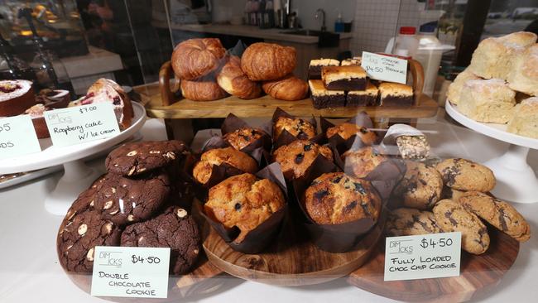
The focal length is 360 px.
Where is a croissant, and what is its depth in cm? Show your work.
Location: (197, 57)
Edge pixels: (172, 68), (223, 47)
Apparent size = √((223 − 172)² + (68 − 47)²) = 55 px
Actual size ≈ 8.8 cm
Distance from the camera = focal length × actual size / apparent size = 360 × 8.8 / 55 = 57.6 cm
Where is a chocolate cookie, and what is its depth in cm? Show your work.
Location: (144, 156)
Edge pixels: (105, 165), (186, 147)
Apparent size = √((186 − 105)² + (165 − 147)²) = 83 px
Actual size ≈ 9.7 cm
Distance from the camera = focal length × actual size / apparent size = 360 × 9.7 / 83 = 42.1 cm
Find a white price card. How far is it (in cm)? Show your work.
Location: (131, 271)
Edge pixels: (93, 271), (167, 272)
Apparent size = √((167 − 93)² + (272 − 271)²) = 74 px
Actual size ≈ 8.0 cm
Distance from the camera = focal length × actual size / apparent size = 360 × 8.0 / 74 = 38.9 cm
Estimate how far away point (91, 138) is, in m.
0.491
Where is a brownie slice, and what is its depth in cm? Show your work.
Location: (343, 78)
Edge pixels: (321, 75), (365, 79)
Apparent size = √((365 − 321)² + (79 − 75)²) = 44 px
Actual size ≈ 6.9 cm
Distance from the camera = focal length × actual size / apparent size = 360 × 6.9 / 44 = 56.5 cm
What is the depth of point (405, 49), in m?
0.580
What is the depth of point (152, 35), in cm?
57.9
